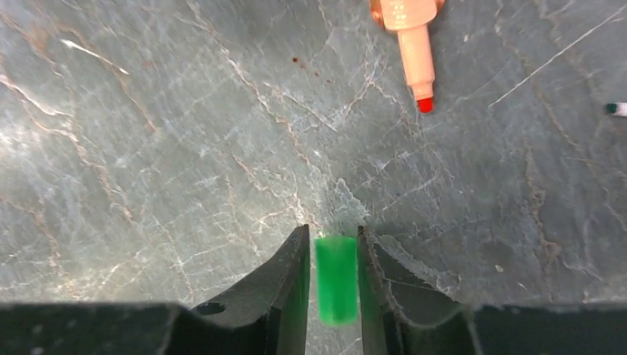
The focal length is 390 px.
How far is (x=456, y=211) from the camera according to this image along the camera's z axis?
0.160 metres

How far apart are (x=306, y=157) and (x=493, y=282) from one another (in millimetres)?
96

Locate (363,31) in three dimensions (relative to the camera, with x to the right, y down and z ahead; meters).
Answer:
(0.020, -0.057, 0.155)

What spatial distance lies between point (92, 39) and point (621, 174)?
22.7 centimetres

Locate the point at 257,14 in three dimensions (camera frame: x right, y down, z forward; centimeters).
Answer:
(-2.2, -6.6, 16.3)

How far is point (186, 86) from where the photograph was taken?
175mm

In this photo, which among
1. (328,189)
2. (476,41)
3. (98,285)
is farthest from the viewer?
(98,285)

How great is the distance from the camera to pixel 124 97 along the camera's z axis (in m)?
0.183

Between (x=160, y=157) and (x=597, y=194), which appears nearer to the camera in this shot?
(x=597, y=194)

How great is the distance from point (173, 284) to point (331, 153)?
0.340 ft

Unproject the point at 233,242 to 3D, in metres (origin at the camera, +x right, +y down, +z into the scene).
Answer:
(-0.037, 0.030, 0.185)

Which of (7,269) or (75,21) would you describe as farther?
(7,269)

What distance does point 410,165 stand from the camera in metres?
0.160

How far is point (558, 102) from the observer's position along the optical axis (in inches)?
5.66

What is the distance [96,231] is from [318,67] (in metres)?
0.137

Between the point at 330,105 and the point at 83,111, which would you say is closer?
the point at 330,105

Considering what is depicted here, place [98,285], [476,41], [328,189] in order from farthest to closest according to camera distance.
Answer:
1. [98,285]
2. [328,189]
3. [476,41]

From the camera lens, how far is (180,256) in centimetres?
19.2

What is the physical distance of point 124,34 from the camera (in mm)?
177

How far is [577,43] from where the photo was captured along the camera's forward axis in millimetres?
139

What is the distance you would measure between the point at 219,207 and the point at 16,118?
4.27 inches

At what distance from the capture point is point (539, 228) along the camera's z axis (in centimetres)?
15.4
